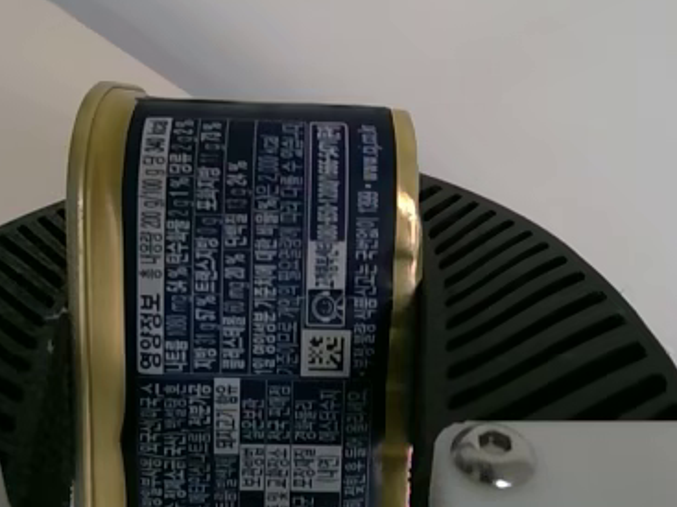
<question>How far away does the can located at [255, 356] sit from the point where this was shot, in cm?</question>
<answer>Its depth is about 10.3 cm.</answer>
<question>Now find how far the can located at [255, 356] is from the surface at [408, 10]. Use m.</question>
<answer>I get 0.438 m.</answer>
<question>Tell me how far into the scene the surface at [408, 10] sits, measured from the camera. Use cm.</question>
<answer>Around 49.5 cm.</answer>
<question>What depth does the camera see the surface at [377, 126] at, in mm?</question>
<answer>104 mm, roughly.</answer>
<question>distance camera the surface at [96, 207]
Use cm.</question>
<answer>I'd estimate 9.9 cm.</answer>
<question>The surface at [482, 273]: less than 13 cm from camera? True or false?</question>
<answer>true</answer>
